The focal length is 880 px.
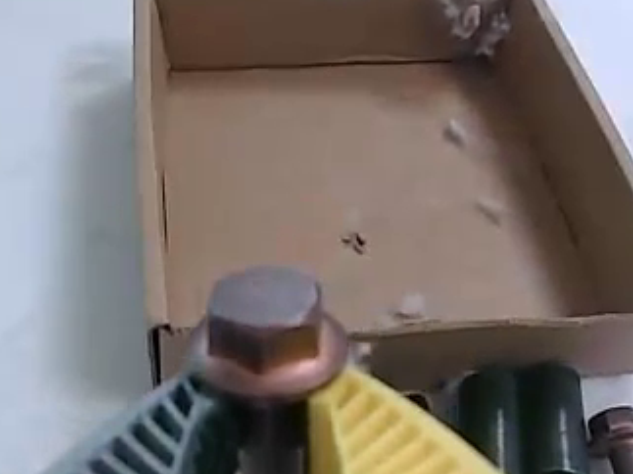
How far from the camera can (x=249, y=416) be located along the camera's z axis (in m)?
0.121

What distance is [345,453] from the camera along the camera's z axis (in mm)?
104

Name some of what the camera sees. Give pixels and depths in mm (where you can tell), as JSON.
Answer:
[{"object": "copper bolt", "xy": [265, 330], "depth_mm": 114}, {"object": "cardboard box", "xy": [340, 165]}]

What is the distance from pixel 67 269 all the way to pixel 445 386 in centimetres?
14.8

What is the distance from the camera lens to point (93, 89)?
0.395 m

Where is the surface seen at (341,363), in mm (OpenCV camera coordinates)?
(3, 17, 121)

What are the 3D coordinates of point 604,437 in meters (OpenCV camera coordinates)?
(0.095, 0.066, 0.297)

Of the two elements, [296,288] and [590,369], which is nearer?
[296,288]

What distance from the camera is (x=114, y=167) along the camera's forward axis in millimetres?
369

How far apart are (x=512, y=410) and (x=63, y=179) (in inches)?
7.82

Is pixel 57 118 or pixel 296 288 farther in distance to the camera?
pixel 57 118

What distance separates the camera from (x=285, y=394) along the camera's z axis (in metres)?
0.117

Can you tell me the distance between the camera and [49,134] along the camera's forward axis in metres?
0.376

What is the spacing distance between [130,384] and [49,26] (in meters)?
0.195

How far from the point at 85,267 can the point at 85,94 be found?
3.69 inches

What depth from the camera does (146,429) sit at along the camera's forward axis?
0.103 meters

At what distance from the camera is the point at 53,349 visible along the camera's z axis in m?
0.317
